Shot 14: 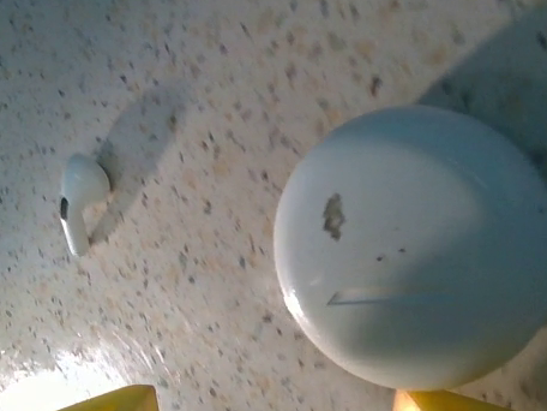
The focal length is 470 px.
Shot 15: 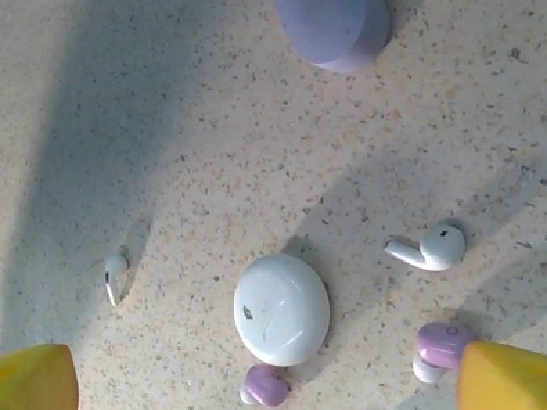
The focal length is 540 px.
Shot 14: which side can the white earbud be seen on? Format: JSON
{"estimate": "left"}

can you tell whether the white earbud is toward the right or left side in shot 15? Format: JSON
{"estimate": "right"}

